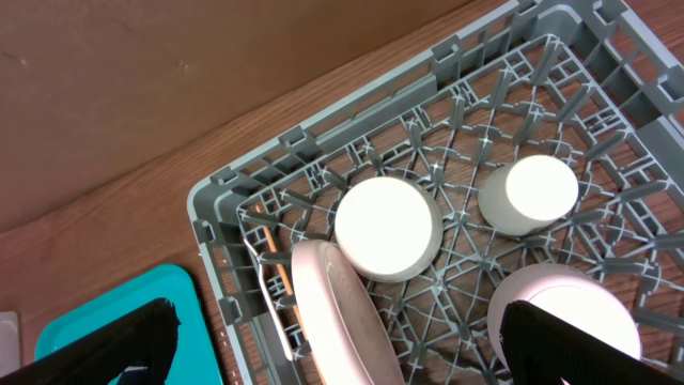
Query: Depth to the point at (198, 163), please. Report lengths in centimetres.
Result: It's 53.9 centimeters away.
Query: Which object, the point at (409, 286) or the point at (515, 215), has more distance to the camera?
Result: Probably the point at (409, 286).
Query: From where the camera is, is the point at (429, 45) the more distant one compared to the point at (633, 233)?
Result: Yes
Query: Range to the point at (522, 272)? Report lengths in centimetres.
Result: The depth is 32.8 centimeters.
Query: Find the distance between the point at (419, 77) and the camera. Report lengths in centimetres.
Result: It's 39.4 centimeters away.
